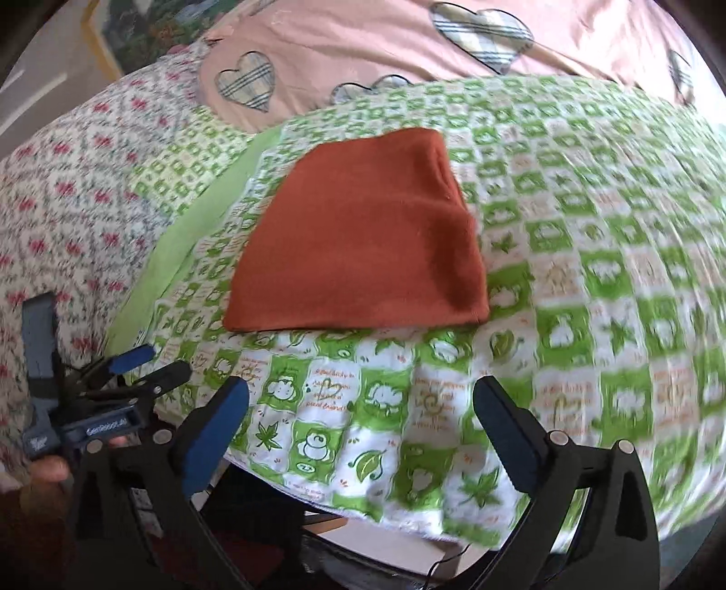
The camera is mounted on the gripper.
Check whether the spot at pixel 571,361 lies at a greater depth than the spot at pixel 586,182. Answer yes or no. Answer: no
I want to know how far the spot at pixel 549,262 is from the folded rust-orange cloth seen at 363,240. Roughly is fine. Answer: About 15 cm apart.
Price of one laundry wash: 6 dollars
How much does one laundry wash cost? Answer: One laundry wash costs 6 dollars.
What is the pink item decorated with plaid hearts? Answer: a pillow or cushion
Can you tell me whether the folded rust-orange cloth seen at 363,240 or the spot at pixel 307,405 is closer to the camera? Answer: The spot at pixel 307,405 is closer to the camera.
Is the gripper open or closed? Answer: open
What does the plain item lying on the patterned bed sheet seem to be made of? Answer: fabric
